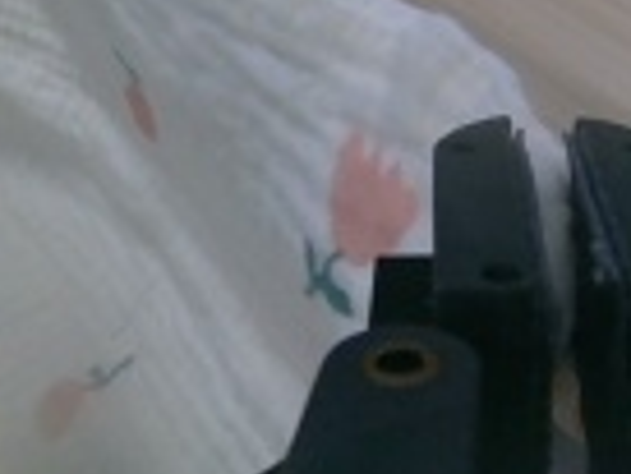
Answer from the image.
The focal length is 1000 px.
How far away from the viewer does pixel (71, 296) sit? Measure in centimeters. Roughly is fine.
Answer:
28 cm.
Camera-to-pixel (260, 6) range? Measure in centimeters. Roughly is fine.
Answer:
18 cm.
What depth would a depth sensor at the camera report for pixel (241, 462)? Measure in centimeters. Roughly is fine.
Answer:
23 cm.
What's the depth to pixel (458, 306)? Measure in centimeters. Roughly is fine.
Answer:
8 cm.
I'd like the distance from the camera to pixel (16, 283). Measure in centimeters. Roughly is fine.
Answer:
29 cm.
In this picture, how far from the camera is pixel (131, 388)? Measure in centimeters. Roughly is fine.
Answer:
25 cm.
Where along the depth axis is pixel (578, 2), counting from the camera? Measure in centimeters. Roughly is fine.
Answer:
29 cm.
